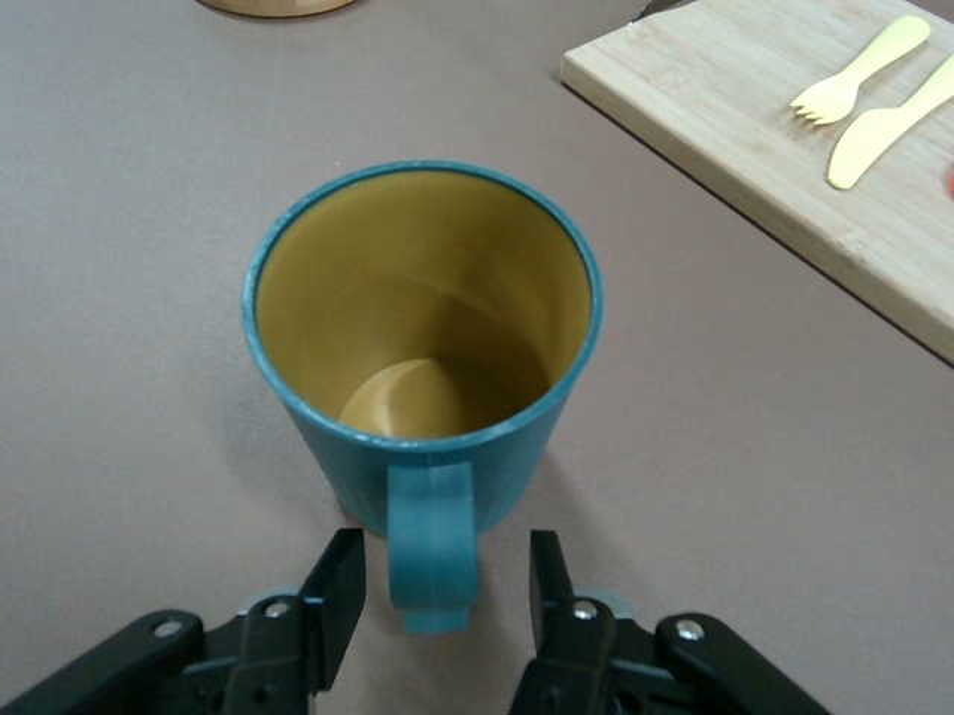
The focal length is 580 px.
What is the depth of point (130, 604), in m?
0.182
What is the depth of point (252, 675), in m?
0.091
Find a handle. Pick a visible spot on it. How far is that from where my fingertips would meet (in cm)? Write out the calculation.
Where the fingertips would meet: pixel (445, 581), depth ≈ 16.4 cm
Handle: pixel (433, 529), depth ≈ 11.4 cm
Ahead = object depth - fingertip depth = 11.4 - 16.4 = -5.0 cm
Right of the fingertips ≈ 0.1 cm
Down from the fingertips ≈ -2.9 cm
Distance = √(ahead² + right² + down²) = √((-5.0)² + 0.1² + (-2.9)²) = 5.8 cm
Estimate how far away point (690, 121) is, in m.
0.303
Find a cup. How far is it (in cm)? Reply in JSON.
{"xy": [422, 298], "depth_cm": 19.7}
